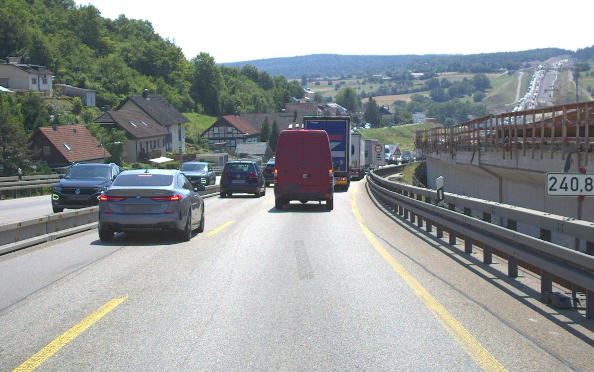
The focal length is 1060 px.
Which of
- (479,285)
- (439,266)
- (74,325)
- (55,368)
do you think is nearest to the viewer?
(55,368)

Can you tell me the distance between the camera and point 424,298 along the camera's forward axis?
40.3ft

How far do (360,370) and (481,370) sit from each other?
0.92 metres

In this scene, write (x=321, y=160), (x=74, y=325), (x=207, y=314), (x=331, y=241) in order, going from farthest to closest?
(x=321, y=160) > (x=331, y=241) > (x=207, y=314) > (x=74, y=325)

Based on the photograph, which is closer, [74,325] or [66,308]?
[74,325]

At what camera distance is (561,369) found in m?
8.08

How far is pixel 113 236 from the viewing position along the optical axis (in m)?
20.4

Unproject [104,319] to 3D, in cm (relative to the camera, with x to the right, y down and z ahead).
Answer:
(-189, 134, 1051)

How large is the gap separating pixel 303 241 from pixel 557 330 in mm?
11194

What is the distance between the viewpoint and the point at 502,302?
11.9m

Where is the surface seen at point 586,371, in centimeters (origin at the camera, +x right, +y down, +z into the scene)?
(220, 141, 800)

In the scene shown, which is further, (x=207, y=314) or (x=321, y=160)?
(x=321, y=160)

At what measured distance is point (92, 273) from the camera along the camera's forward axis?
48.5ft

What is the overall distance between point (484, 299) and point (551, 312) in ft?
3.63

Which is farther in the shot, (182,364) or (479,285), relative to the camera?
(479,285)

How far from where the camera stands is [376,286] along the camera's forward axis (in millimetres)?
13544

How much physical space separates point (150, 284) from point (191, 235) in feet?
22.9

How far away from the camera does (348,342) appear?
9192mm

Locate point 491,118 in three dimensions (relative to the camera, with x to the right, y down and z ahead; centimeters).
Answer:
(972, -310, 5243)

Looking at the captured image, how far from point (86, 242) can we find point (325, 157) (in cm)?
1453

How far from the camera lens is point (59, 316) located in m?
10.6

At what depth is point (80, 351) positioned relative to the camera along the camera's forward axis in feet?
28.7

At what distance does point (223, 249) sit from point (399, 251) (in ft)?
10.2
